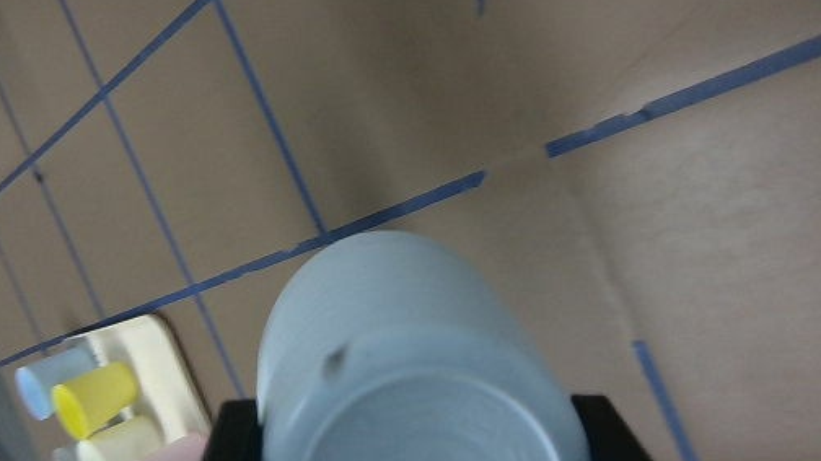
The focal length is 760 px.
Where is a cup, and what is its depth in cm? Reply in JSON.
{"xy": [90, 398], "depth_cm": 94.2}
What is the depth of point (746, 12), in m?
0.394
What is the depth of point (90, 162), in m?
0.902
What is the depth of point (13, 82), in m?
0.973
